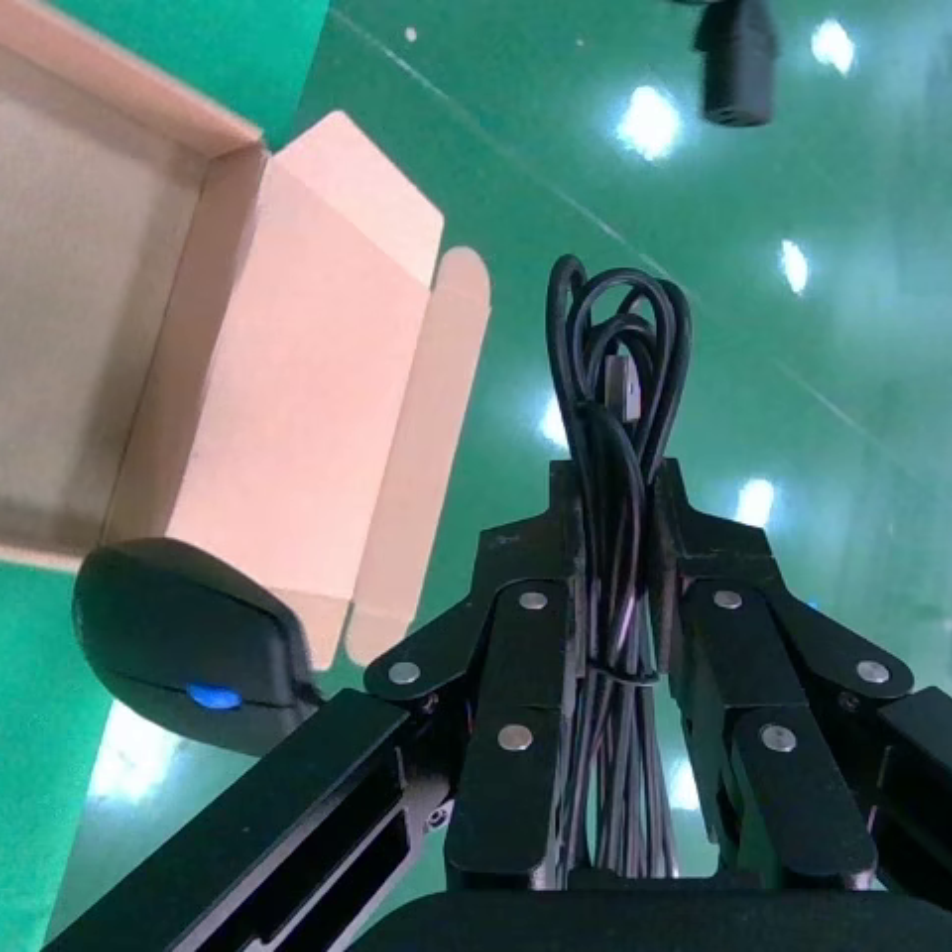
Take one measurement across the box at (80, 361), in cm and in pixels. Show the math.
Physical size: about 23.7 cm
Edges: (27, 563), (158, 72)
Apparent size = sqrt((158 - 27)^2 + (563 - 72)^2) = 508 px
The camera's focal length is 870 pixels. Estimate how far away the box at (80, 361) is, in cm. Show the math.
Depth = focal length * physical size / apparent size = 870 * 23.7 / 508 = 40.6 cm
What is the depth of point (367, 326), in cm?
51.1
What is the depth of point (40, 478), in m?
0.405
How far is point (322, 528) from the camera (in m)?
0.499
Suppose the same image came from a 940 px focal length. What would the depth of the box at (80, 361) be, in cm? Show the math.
Depth = focal length * physical size / apparent size = 940 * 23.7 / 508 = 43.9 cm
